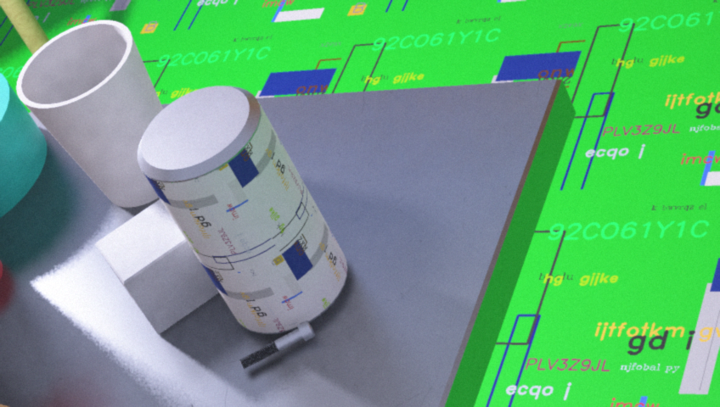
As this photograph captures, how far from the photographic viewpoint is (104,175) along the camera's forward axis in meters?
1.048

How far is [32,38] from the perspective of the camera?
2.302m

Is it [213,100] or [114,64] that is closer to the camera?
[213,100]

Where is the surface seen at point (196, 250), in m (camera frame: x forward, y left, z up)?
(0.912, 0.082, -0.024)

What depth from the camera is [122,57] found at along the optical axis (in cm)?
105.7

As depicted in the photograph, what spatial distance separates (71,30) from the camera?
105.4 centimetres

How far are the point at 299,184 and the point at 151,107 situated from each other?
161mm

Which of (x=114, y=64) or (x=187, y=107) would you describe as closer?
(x=187, y=107)

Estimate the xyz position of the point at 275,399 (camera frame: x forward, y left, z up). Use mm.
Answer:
(911, 42, -98)

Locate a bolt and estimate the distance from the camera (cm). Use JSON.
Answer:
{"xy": [279, 344], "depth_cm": 92.8}

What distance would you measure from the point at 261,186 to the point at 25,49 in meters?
1.787

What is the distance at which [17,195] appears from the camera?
1.114 metres

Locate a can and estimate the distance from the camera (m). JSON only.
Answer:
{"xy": [243, 209], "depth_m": 0.882}

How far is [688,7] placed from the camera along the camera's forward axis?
211.1 cm

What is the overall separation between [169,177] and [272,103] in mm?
228

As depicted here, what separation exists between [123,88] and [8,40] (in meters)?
1.680

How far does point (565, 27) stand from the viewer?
85.49 inches

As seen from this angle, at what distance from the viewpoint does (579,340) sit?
1810mm
